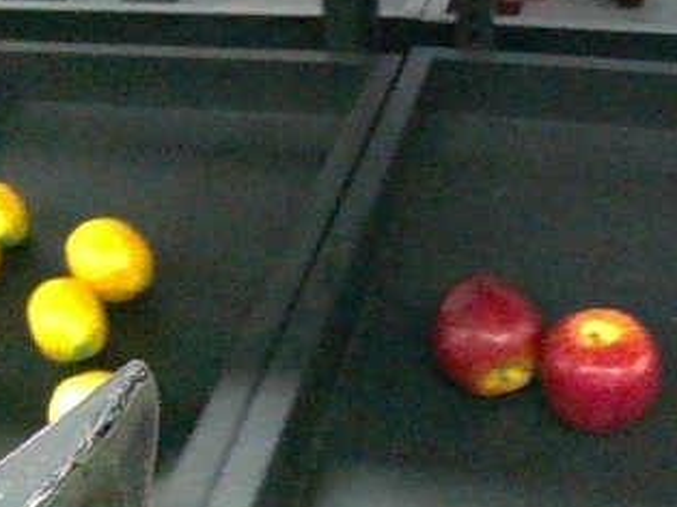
Input: Could a parallel gripper set to 2.6 cm close around the small yellow fruit at pixel x=108, y=255?
Output: no
Input: Tell me how far into the scene the small yellow fruit at pixel x=108, y=255 sits, measured from the camera. [cm] Round it. Number only.
Output: 71
Input: What's the physical length of the small yellow fruit at pixel x=108, y=255? [cm] Round it. Number only.
Output: 8
